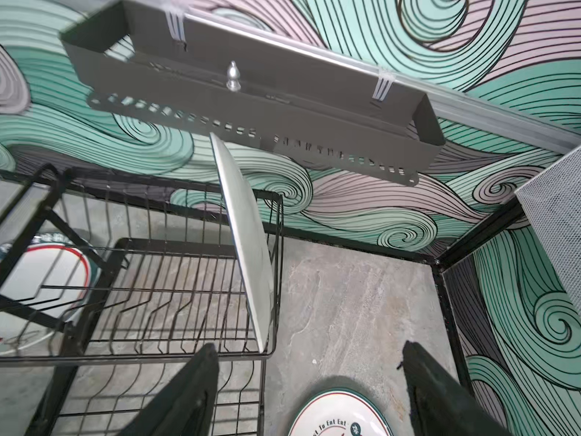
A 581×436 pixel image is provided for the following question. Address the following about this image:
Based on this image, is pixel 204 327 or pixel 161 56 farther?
pixel 204 327

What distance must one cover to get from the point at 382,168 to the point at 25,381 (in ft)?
1.92

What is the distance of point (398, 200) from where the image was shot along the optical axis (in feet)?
1.82

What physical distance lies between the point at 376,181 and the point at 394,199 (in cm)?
7.0

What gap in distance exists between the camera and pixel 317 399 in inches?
17.45

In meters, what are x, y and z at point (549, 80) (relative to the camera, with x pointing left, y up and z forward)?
(-0.376, 0.186, 0.331)

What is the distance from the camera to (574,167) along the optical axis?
1.123 ft

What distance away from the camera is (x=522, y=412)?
0.43m

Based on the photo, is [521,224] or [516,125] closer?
[516,125]

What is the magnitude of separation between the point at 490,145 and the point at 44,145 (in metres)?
0.86

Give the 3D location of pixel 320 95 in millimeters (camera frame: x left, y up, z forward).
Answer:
(-45, 166, 354)

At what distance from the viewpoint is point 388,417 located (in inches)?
17.74

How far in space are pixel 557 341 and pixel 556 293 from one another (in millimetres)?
76

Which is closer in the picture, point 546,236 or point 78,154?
point 546,236

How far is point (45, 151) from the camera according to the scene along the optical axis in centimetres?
54.3

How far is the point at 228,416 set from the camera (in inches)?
16.03

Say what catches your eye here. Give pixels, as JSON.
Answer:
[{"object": "white plate", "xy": [249, 247]}]

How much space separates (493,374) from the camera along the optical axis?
493mm
